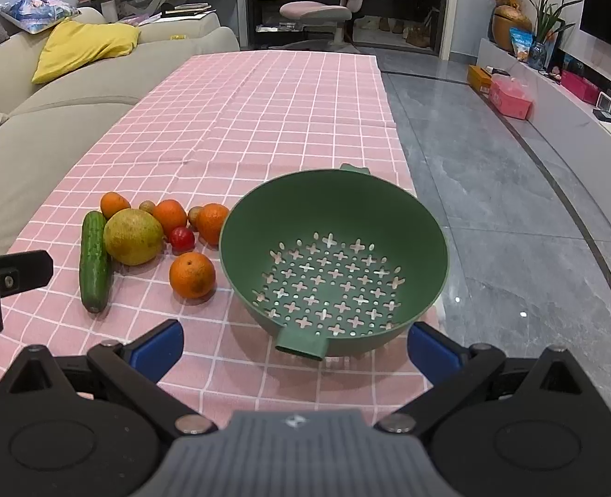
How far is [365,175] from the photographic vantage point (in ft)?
1.140

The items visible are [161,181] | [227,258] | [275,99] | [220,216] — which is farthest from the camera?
[275,99]

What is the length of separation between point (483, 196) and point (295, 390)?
3.681ft

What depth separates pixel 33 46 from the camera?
0.909 meters

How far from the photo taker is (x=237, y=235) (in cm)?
31.6

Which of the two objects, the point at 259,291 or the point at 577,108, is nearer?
the point at 259,291

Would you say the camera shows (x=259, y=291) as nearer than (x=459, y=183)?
Yes

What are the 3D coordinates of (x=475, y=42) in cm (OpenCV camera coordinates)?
(145.9, -173.2, 229.7)

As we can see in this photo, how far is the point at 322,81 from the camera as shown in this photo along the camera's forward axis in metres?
0.772

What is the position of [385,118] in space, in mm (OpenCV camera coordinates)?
(157, -253, 631)

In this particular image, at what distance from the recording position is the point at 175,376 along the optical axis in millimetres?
278

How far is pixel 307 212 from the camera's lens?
14.69 inches

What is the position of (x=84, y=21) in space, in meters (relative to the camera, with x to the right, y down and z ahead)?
(-1.080, -1.107, 1.162)

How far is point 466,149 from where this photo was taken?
137.0cm

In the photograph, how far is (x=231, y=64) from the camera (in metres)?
0.898

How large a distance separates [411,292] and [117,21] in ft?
7.018

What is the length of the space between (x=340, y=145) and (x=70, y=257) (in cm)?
44.0

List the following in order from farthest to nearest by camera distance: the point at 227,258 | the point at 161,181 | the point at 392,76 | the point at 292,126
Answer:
1. the point at 392,76
2. the point at 292,126
3. the point at 161,181
4. the point at 227,258

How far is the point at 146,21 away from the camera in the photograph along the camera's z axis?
4.435 ft

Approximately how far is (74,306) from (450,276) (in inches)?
34.30

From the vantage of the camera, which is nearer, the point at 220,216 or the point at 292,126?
the point at 220,216

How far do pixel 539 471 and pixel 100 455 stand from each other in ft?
0.235

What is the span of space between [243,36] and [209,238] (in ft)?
8.903
